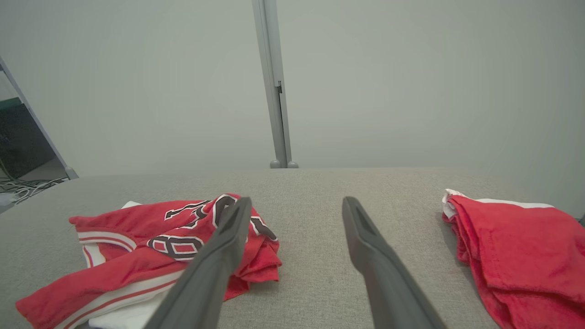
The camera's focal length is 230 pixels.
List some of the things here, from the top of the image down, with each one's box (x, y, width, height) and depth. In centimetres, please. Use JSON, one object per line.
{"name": "white cloth", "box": [442, 189, 111, 29], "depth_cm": 27.7}
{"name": "red sports jersey", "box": [16, 194, 266, 135], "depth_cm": 22.4}

